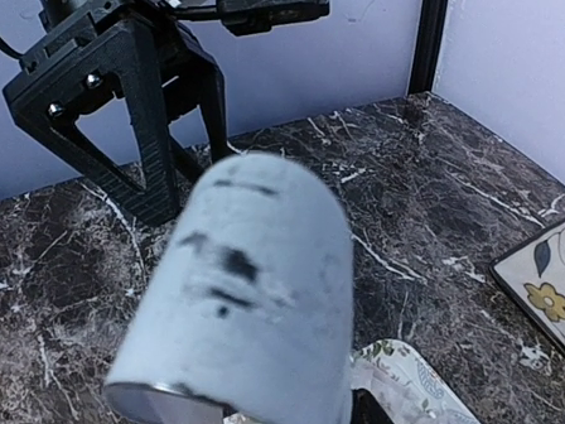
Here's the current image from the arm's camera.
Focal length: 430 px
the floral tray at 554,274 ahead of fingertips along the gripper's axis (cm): 21
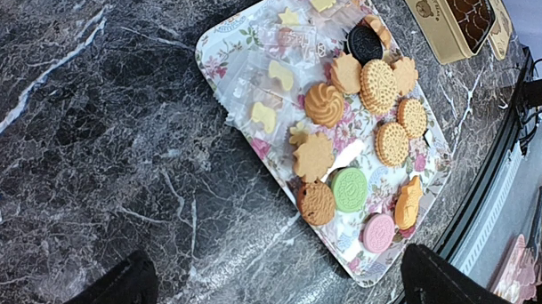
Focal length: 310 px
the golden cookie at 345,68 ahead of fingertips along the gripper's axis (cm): 21
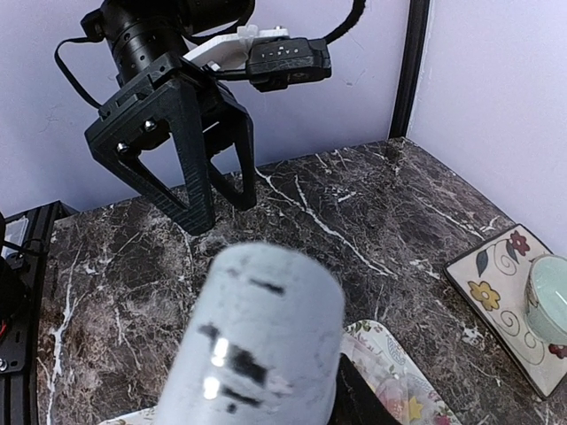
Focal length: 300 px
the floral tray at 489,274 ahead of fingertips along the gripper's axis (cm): 19
